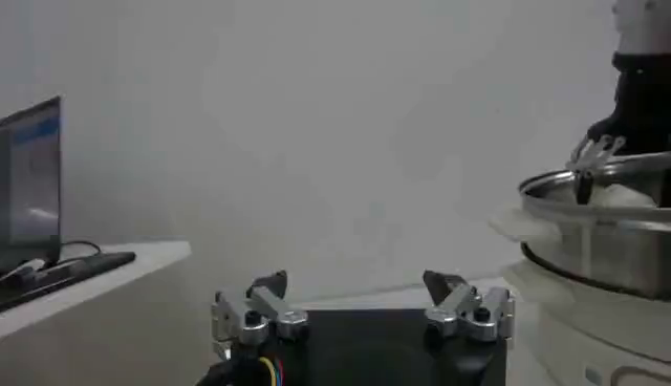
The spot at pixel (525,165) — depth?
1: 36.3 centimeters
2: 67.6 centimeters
2: 67.6 centimeters
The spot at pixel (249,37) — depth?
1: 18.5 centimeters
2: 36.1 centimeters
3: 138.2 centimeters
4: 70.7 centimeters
4: 70.7 centimeters
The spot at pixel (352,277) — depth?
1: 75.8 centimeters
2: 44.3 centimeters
1: 75.8 centimeters
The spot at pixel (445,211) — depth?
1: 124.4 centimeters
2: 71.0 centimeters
2: 71.0 centimeters
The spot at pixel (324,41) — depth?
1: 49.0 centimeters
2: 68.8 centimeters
2: 68.8 centimeters
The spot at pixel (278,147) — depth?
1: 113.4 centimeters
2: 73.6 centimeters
2: 73.6 centimeters
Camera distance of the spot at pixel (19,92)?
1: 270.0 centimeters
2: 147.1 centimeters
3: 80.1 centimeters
3: 80.1 centimeters
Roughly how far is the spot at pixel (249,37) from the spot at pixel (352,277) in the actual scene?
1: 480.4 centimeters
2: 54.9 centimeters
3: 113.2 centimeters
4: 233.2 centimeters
2: 54.9 centimeters
